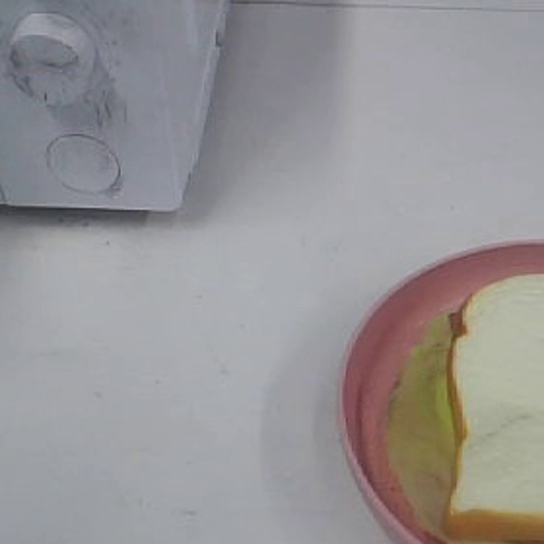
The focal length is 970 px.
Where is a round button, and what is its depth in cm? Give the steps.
Position in the image: (82, 162)
Edge pixels: (49, 164), (117, 164)
Size in pixels = 117 − 49 = 68 px
Real size ≈ 3.4 cm
Depth = focal length × real size ÷ size in pixels = 970 × 3.4 ÷ 68 = 48.5 cm
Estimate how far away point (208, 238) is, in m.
0.53
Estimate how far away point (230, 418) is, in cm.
45.3
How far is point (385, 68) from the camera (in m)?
0.64
